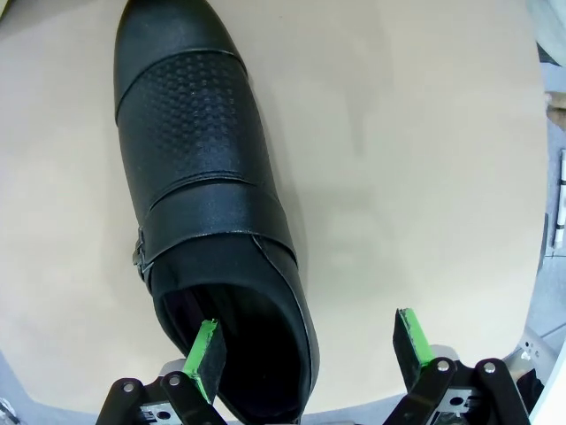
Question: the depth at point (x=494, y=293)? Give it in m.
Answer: 0.245 meters

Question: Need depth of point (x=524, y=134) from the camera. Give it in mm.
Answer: 204 millimeters

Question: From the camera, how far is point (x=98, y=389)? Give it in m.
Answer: 0.261 meters

